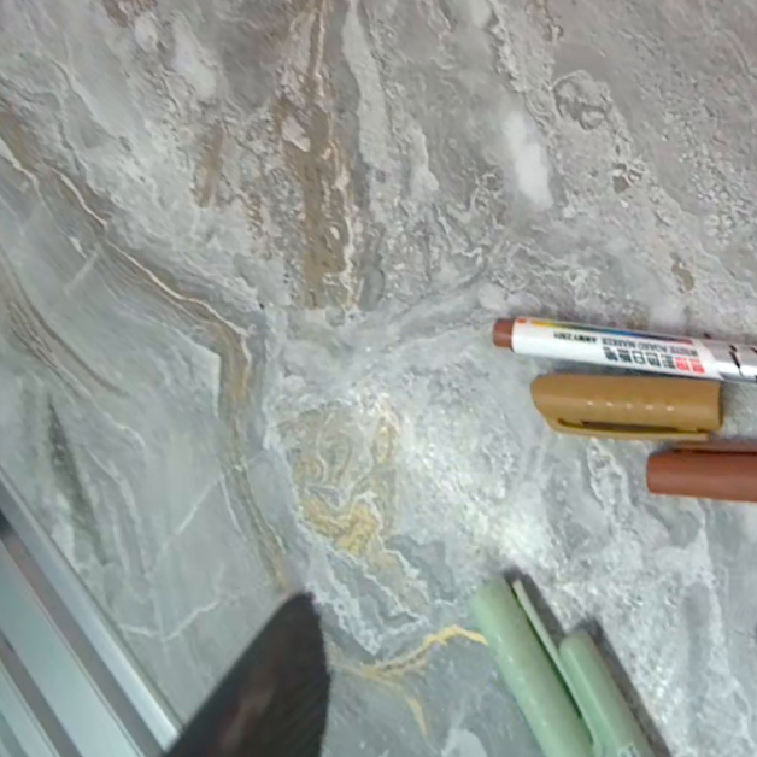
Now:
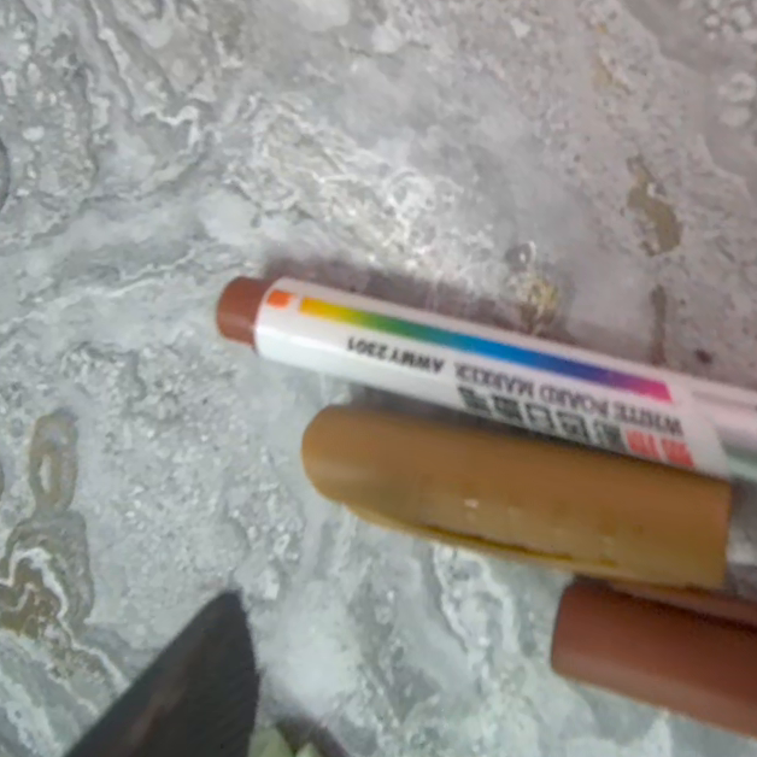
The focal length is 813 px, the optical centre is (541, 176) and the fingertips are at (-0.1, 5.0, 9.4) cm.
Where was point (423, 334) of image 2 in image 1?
[587, 329]
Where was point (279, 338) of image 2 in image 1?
[522, 339]
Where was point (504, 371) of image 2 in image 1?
[622, 339]
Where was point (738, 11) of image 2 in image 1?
[709, 191]
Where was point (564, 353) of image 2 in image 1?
[647, 334]
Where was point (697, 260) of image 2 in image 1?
[701, 293]
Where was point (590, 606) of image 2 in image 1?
[664, 454]
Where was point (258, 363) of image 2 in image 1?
[505, 363]
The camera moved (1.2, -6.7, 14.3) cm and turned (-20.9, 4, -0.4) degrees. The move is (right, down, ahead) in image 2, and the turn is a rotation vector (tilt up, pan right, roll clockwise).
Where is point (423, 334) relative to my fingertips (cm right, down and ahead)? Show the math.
In image 1: (587, 329)
Lens distortion: small
With the camera's turn undone = (587, 329) rotated by (20.9, -4, 0.4) degrees = (530, 29)
Parallax in y = 29 - 334 = -305 px
Pixels from centre = 29 - 176 = -147 px
Depth = (focal length * move down - pixels from centre * move ahead) / parallax = (813 * (-6.7) - (-147) * 14.3) / (-305) = (-5447.1 - (-2102.1)) / (-305) = -3345 / (-305) = 11.0 cm
Right of the camera = (x - centre x) * depth / focal length = (423 - 541) * 11.0 / 813 = -1.6 cm
Down from the camera = (y - centre y) * depth / focal length = (334 - 176) * 11.0 / 813 = 2.1 cm
From the fingertips = (right, down, depth) - fingertips = (-1.6, 2.1, 11.0) - (-0.1, 5.0, 9.4) = (-1.5, -2.9, 1.6) cm
Is that point where the fingertips would close? no
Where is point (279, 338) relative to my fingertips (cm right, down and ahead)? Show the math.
In image 1: (522, 339)
Lens distortion: small
With the camera's turn undone = (522, 339) rotated by (20.9, -4, 0.4) degrees = (465, 39)
Parallax in y = 39 - 338 = -299 px
Pixels from centre = 39 - 176 = -137 px
Depth = (focal length * move down - pixels from centre * move ahead) / parallax = (813 * (-6.7) - (-137) * 14.3) / (-299) = (-5447.1 - (-1959.1)) / (-299) = -3488 / (-299) = 11.7 cm
Right of the camera = (x - centre x) * depth / focal length = (279 - 541) * 11.7 / 813 = -3.8 cm
Down from the camera = (y - centre y) * depth / focal length = (338 - 176) * 11.7 / 813 = 2.3 cm
From the fingertips = (right, down, depth) - fingertips = (-3.8, 2.3, 11.7) - (-0.1, 5.0, 9.4) = (-3.7, -2.7, 2.3) cm
Is that point where the fingertips would close? no
